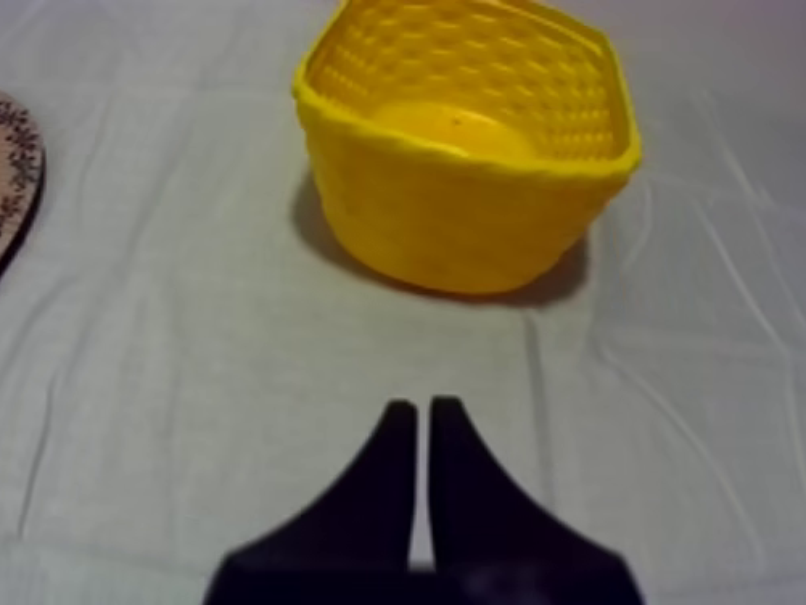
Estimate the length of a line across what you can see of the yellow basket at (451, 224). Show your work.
True size ≈ 16.5 cm
Edge pixels: (308, 148), (641, 148)
Size in the image = 641 - 308 = 333 px
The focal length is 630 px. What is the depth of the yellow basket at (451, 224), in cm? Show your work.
Depth = focal length * true size / size in the image = 630 * 16.5 / 333 = 31.2 cm
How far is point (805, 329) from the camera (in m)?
0.41
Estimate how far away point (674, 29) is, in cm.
59.8
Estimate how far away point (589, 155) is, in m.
0.38
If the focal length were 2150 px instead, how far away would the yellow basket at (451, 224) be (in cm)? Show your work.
Depth = focal length * true size / size in the image = 2150 * 16.5 / 333 = 106.5 cm
